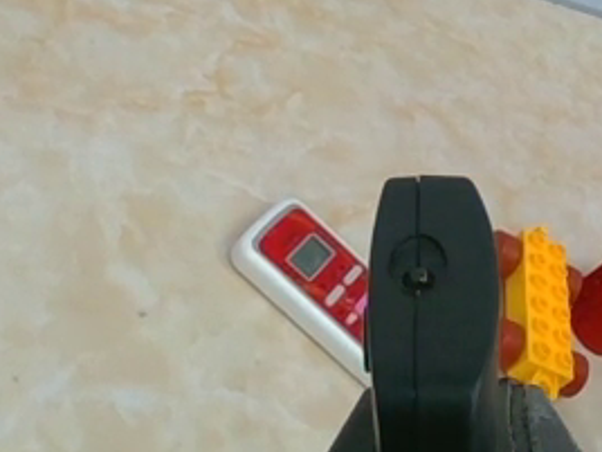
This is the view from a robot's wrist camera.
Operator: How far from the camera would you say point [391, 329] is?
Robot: 0.098 metres
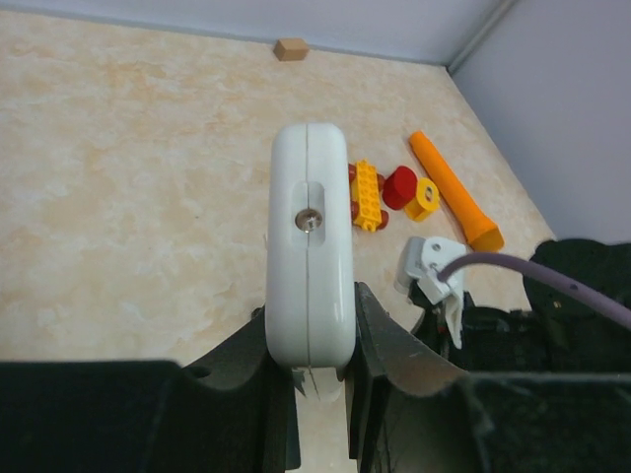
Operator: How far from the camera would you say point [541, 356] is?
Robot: 0.306 metres
